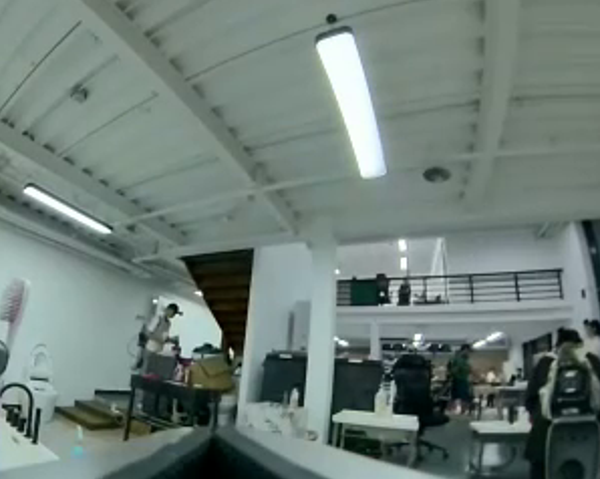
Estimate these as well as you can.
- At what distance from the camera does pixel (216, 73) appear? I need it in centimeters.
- 182.8 centimeters.
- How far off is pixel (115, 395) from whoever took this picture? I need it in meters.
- 4.107 meters.
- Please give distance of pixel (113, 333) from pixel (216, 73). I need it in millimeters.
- 4451 millimeters.
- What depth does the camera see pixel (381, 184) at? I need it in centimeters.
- 301.6 centimeters.
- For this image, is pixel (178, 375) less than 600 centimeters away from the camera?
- Yep.
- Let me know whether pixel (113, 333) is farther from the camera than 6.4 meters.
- Nope.
